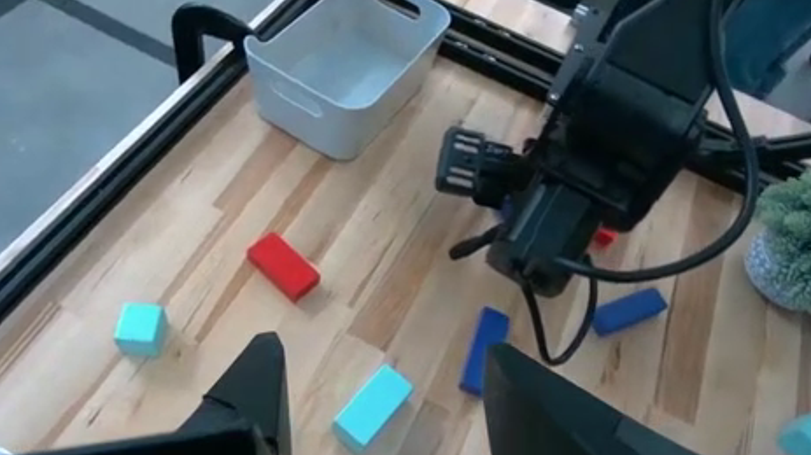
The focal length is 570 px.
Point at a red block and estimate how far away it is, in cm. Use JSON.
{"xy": [272, 256], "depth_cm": 48.4}
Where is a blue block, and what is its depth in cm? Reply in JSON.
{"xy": [382, 396], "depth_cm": 42.2}
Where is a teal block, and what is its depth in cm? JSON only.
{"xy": [810, 440], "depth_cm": 46.0}
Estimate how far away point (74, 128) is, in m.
1.57
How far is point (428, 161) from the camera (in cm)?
58.4
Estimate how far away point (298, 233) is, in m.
0.52
